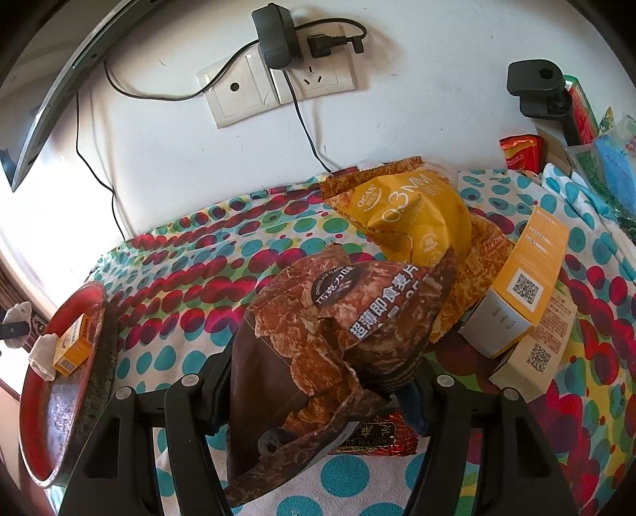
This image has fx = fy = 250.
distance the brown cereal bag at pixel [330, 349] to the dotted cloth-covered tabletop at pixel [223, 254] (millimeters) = 217
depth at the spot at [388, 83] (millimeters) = 202
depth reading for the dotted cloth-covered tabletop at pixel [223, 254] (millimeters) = 252
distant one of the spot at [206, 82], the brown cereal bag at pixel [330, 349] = spot at [206, 82]
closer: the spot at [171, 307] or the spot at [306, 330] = spot at [306, 330]
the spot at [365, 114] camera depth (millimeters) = 232
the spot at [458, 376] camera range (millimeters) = 109
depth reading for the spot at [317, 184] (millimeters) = 291
